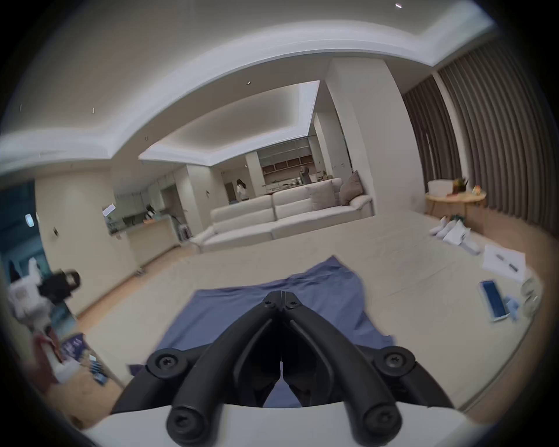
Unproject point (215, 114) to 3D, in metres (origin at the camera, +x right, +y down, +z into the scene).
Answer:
(-1.302, -2.233, 2.746)

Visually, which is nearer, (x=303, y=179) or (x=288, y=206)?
(x=288, y=206)

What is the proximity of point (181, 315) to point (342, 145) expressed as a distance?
4.10 metres

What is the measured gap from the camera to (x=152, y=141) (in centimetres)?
221.2

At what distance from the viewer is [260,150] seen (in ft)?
18.27

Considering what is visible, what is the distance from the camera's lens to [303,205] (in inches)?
98.12

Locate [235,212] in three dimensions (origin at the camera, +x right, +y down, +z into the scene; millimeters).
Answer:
(-748, -199, 2788)

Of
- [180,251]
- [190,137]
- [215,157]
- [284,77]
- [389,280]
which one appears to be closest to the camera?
[389,280]

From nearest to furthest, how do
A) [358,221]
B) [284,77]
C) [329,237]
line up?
[329,237]
[358,221]
[284,77]

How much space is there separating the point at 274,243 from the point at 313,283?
0.62 m

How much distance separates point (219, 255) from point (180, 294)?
0.51 meters

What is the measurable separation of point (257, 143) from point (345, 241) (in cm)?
550.1

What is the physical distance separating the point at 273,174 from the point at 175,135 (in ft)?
11.60

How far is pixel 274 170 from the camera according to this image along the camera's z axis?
5686 mm

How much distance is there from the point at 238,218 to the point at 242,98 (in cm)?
200.3

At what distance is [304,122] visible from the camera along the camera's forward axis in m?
4.26

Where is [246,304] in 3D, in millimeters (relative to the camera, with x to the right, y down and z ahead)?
(-119, 292, 545)

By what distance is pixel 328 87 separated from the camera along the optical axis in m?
1.90

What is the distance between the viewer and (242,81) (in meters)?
1.62

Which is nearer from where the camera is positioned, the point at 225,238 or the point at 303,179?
the point at 225,238

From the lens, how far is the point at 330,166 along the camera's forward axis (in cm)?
363.8

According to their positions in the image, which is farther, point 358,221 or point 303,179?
point 303,179

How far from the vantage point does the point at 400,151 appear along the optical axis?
60.79 inches
